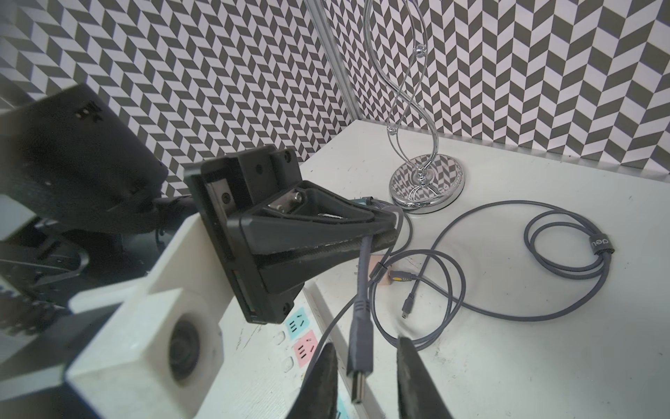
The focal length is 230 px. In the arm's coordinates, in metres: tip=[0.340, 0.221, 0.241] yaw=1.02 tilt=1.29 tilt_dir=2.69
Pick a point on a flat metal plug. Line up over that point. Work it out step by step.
Flat metal plug: pixel (359, 363)
Where the gripper would land: below the image
Error right in the image ~ 0.009 m
Error up in the image ~ -0.009 m, ignoring height (the point only appears above the landing spot because of the viewpoint)
Image right, in the arm's axes = (cos(yaw), sin(yaw)) = (cos(1.02), sin(1.02)) = (0.523, 0.852)
Image up, in the arm's axes = (-sin(yaw), cos(yaw)) = (-0.852, 0.523)
Move = error right * image right + error up * image up = 0.009 * (0.523, 0.852) + (-0.009) * (-0.852, 0.523) = (0.012, 0.003) m
Target = tip + move = (0.340, 0.221) + (0.012, 0.003) = (0.352, 0.224) m
Length of the move = sqrt(0.012**2 + 0.003**2) = 0.012 m
Lined up before moving (within 0.02 m)? 0.012 < 0.02, so yes
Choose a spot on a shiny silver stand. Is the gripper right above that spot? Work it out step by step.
Shiny silver stand: pixel (427, 185)
Where the gripper would land: below the image
Error right in the image ~ 0.087 m
Error up in the image ~ 0.328 m
Image right, in the arm's axes = (cos(yaw), sin(yaw)) = (cos(1.02), sin(1.02)) = (0.523, 0.852)
Image up, in the arm's axes = (-sin(yaw), cos(yaw)) = (-0.852, 0.523)
Move = error right * image right + error up * image up = 0.087 * (0.523, 0.852) + 0.328 * (-0.852, 0.523) = (-0.234, 0.246) m
Target = tip + move = (0.340, 0.221) + (-0.234, 0.246) = (0.106, 0.467) m
Length of the move = sqrt((-0.234)**2 + 0.246**2) = 0.340 m
Lined up (within 0.02 m)? 0.340 >= 0.02, so no
